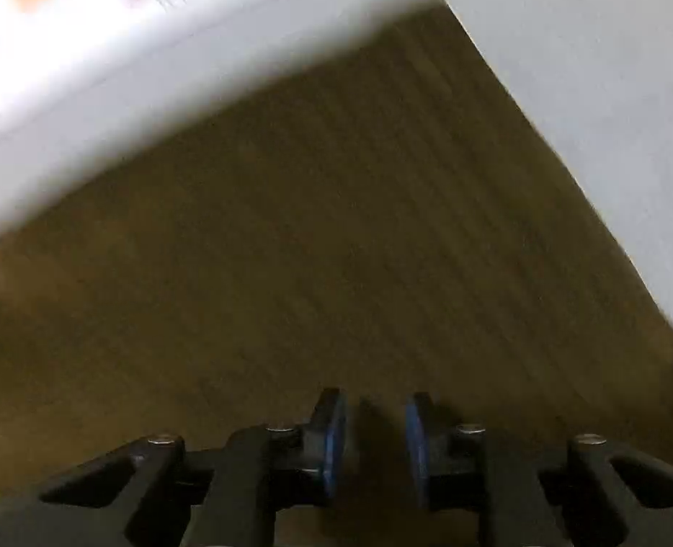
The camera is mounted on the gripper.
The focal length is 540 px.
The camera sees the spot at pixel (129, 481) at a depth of 7.5 centimetres.
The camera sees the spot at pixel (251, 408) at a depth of 19.6 centimetres.
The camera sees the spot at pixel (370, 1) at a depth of 28.3 centimetres.
